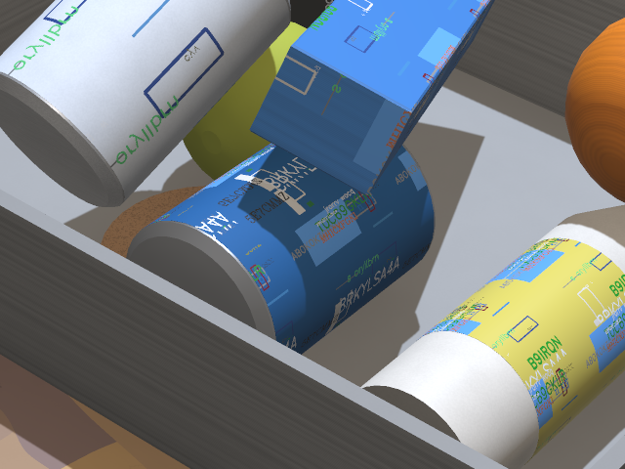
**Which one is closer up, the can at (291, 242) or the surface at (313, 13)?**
can at (291, 242)

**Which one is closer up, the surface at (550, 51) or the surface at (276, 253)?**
surface at (276, 253)

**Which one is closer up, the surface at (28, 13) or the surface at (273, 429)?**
surface at (273, 429)

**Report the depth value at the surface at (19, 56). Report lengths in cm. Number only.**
79.7

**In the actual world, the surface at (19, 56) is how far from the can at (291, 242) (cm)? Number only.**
12.9

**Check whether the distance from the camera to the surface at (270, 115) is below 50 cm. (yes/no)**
no

